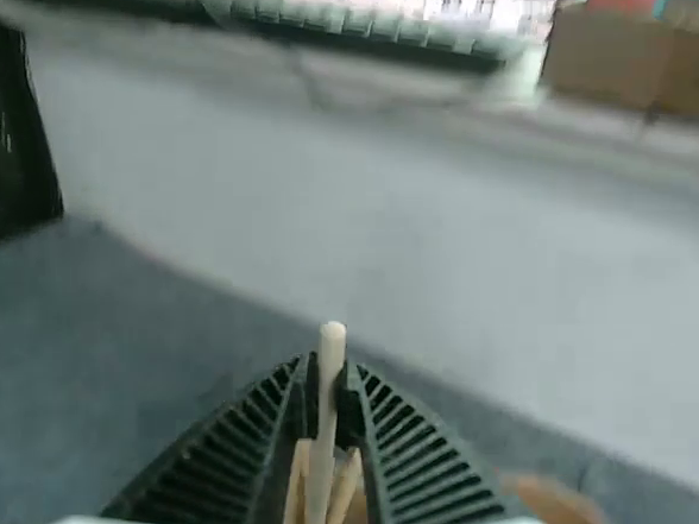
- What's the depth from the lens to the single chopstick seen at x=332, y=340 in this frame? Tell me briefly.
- About 12.7cm.
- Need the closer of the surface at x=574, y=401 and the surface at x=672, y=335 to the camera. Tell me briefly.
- The surface at x=672, y=335.
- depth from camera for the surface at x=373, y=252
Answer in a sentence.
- I'd say 45.7cm.
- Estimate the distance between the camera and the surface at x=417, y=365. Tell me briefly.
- Around 48.7cm.
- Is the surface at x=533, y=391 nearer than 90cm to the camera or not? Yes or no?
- Yes.
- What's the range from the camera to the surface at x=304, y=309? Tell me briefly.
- Estimated at 52.8cm.
